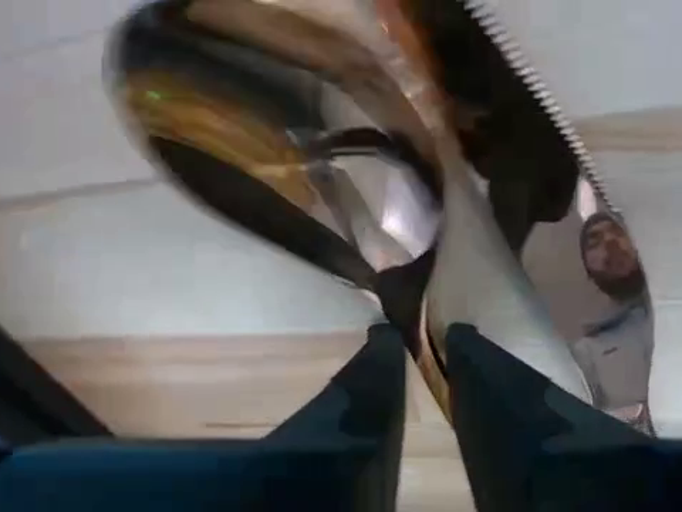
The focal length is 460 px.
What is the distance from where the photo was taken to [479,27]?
0.199ft

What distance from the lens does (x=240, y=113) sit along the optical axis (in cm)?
7.6

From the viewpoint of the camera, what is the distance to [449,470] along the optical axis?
0.146m

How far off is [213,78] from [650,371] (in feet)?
0.347

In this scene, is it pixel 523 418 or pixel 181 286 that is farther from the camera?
pixel 181 286

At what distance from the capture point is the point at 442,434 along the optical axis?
13.3 cm

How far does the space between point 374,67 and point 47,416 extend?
16.3 centimetres

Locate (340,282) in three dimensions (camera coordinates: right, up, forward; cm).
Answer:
(0.0, -0.5, 9.6)

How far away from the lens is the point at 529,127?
68mm

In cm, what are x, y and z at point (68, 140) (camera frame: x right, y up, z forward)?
(-4.8, 2.0, 8.5)

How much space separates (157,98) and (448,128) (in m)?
0.047

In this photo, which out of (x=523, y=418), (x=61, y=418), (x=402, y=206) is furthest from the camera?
(x=61, y=418)

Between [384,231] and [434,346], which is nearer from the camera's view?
[384,231]

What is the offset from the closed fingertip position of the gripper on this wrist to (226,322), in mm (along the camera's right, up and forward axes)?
(-47, 4, 6)

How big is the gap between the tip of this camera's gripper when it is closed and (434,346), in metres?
0.003

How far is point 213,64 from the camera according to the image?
0.072 metres

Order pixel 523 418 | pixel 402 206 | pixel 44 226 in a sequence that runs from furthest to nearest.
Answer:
1. pixel 44 226
2. pixel 402 206
3. pixel 523 418

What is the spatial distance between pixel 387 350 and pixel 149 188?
5.3 cm

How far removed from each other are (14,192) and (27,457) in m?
0.083

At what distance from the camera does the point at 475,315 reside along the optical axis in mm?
95

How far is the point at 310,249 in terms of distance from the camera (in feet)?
0.302

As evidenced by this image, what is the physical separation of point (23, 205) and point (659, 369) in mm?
144

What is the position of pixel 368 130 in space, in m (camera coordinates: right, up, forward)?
(0.005, 0.020, 0.074)

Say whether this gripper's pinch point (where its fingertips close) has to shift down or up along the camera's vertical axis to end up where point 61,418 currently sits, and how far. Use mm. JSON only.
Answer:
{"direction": "down", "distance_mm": 36}

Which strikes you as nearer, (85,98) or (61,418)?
(85,98)

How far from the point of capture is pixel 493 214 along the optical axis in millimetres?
79

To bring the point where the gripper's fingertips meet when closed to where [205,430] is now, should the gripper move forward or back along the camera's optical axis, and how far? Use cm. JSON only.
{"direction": "forward", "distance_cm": 4.9}
